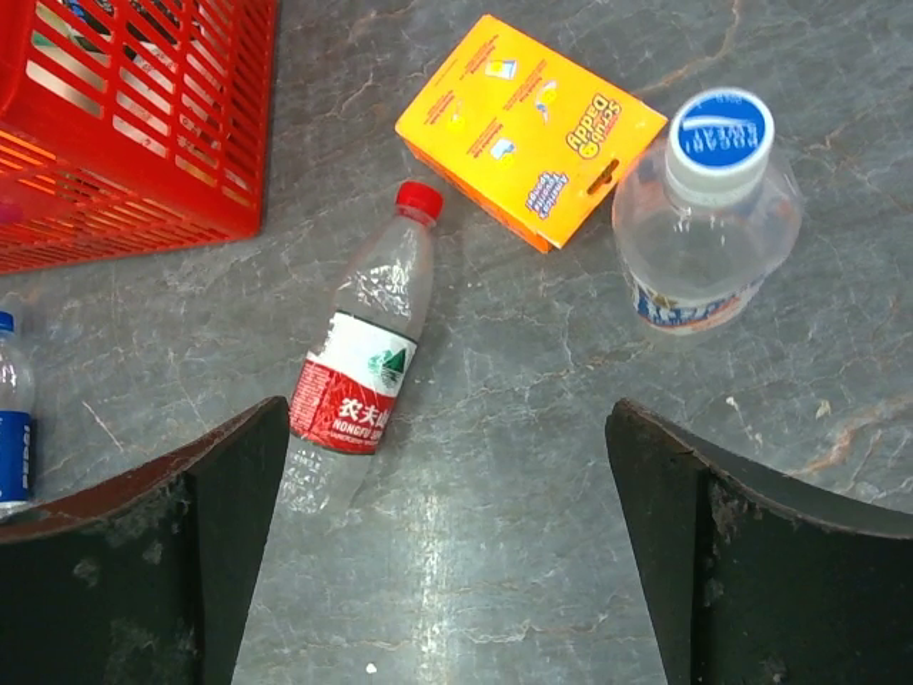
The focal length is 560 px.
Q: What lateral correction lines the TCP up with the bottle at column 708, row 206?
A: 3.5 inches to the right or so.
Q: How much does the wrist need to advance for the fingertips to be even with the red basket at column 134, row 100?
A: About 9.2 inches along the axis.
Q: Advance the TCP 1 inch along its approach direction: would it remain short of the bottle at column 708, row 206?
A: yep
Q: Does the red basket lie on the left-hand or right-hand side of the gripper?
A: It's left for the red basket.
